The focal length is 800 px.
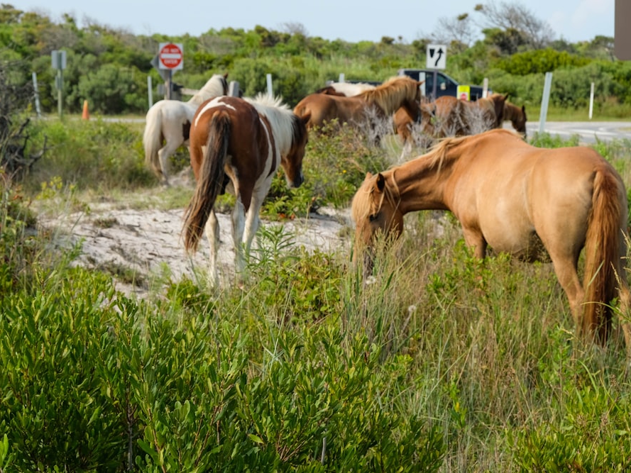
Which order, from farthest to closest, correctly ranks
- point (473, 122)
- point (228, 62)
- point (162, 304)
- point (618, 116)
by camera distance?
1. point (228, 62)
2. point (618, 116)
3. point (473, 122)
4. point (162, 304)

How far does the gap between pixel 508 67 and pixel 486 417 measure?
38635 mm

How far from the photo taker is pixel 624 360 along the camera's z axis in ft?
13.7

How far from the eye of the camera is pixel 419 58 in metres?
49.0

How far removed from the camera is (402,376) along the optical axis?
2979mm

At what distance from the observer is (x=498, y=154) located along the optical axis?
17.9 ft

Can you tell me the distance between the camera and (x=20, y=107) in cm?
1101

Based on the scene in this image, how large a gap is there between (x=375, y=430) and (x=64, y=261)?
9.46 ft

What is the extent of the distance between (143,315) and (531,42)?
5872 centimetres

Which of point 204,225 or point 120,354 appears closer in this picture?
point 120,354

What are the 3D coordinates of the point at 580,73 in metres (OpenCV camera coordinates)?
(11.65, -7.19, 35.53)

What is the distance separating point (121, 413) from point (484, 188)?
3.53 meters

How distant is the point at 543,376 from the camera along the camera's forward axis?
3.67 metres

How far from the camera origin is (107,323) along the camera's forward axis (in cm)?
321

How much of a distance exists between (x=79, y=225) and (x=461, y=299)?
419cm

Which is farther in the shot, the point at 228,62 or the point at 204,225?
the point at 228,62

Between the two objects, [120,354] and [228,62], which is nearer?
[120,354]

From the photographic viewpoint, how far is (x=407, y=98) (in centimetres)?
1266

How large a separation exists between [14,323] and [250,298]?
203 centimetres

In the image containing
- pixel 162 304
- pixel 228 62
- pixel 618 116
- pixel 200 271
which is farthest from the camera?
pixel 228 62

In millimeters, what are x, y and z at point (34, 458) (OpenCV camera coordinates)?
(-755, 597, 2149)

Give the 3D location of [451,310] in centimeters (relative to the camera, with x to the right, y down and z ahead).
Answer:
(76, 42, 455)

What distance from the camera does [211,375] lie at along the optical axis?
2.12 metres
